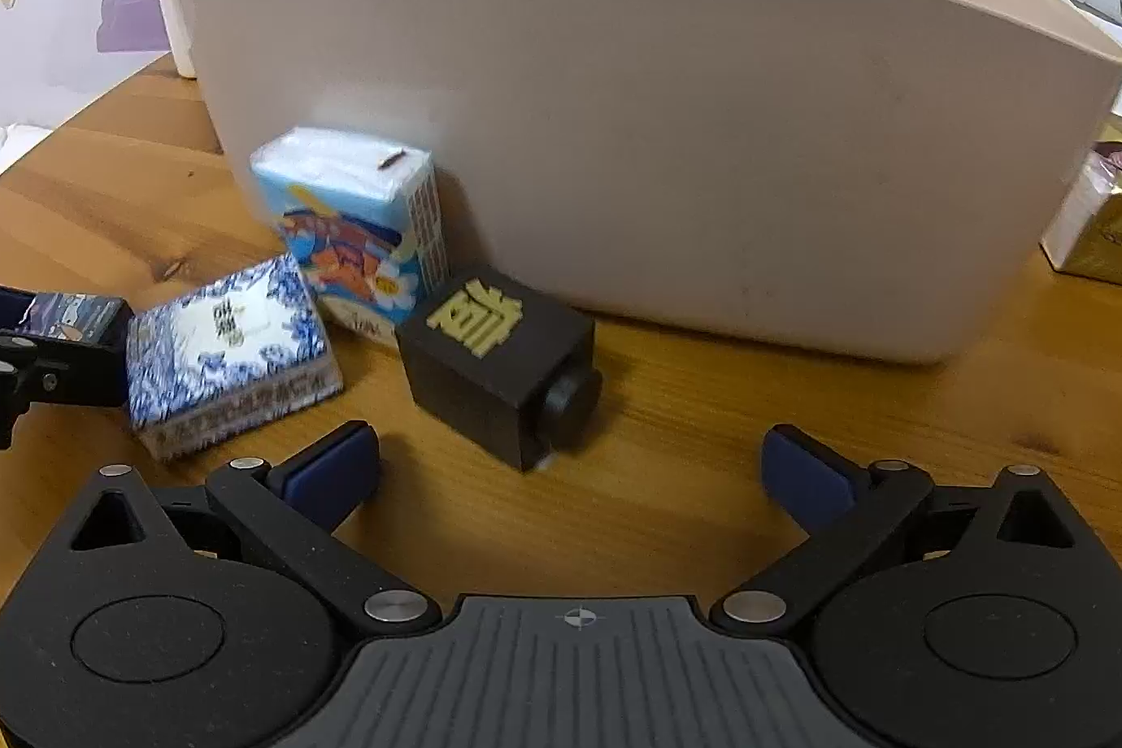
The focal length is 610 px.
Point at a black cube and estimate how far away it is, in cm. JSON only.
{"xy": [496, 360], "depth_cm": 13.8}
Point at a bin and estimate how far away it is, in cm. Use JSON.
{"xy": [650, 108], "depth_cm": 12.5}
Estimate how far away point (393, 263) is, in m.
0.15
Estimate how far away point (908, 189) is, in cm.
12.4
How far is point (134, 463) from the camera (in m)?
0.14
